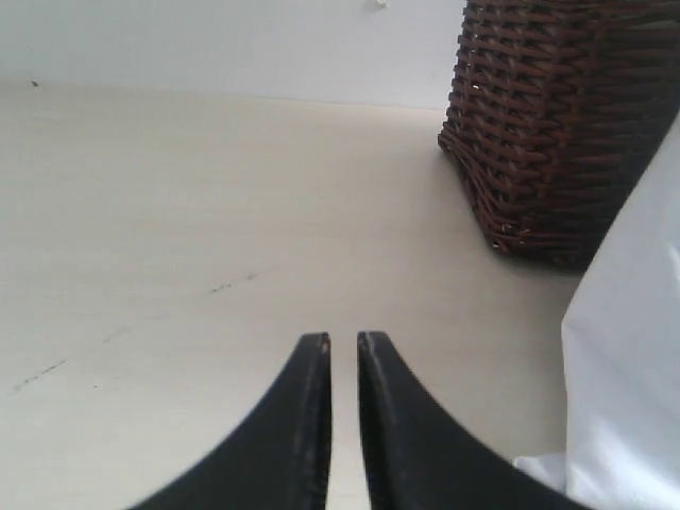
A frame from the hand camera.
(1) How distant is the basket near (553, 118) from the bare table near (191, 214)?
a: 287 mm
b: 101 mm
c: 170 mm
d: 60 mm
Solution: a: 287 mm
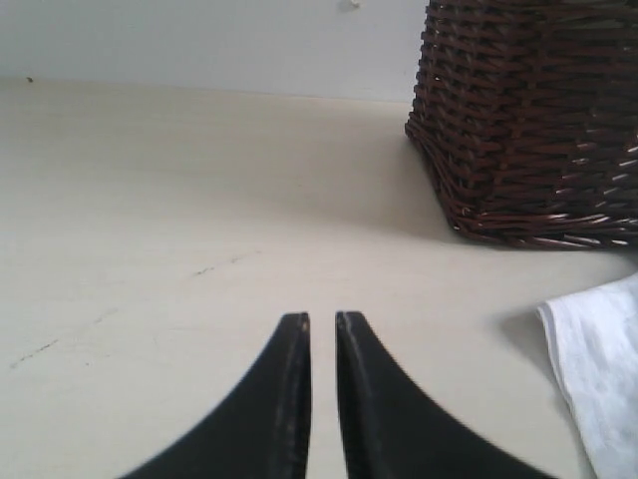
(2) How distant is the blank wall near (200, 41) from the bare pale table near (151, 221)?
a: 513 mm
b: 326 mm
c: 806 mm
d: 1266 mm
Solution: b: 326 mm
